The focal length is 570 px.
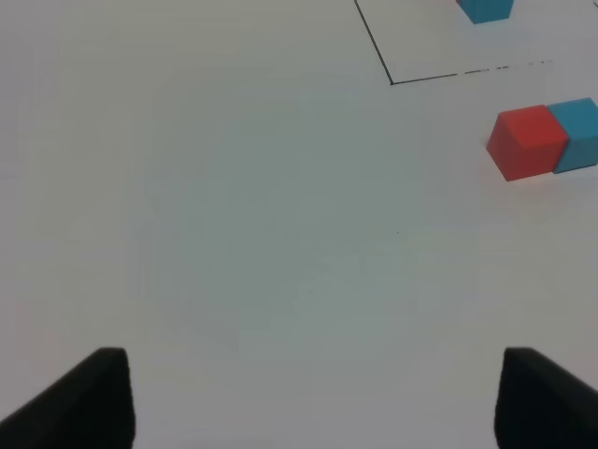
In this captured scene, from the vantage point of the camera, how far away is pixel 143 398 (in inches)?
13.61

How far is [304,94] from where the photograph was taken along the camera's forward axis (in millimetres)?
537

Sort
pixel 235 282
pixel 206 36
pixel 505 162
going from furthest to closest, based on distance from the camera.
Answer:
pixel 206 36 > pixel 505 162 > pixel 235 282

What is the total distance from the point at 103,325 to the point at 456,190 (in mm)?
278

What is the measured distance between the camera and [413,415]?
330mm

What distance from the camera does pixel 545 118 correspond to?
1.453 feet

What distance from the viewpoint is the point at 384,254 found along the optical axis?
408mm

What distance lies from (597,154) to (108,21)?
51.0cm

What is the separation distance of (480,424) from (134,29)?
1.715ft

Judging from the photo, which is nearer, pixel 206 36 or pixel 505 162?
pixel 505 162

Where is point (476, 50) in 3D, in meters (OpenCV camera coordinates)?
(0.177, -0.169, 0.570)

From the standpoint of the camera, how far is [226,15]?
635mm

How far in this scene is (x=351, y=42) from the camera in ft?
1.936

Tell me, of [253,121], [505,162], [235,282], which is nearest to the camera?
[235,282]

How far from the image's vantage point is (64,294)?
400 millimetres

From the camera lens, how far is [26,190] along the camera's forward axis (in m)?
0.470

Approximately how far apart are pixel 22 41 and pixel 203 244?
36.5 centimetres

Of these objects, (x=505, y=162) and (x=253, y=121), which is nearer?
(x=505, y=162)

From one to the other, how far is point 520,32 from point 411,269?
0.330m

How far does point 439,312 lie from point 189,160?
243 mm

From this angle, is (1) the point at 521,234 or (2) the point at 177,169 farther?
(2) the point at 177,169

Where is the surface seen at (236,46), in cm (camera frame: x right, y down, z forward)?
(-6.4, -18.2, 59.5)

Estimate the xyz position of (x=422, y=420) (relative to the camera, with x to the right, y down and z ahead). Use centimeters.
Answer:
(7.1, 11.4, 32.8)
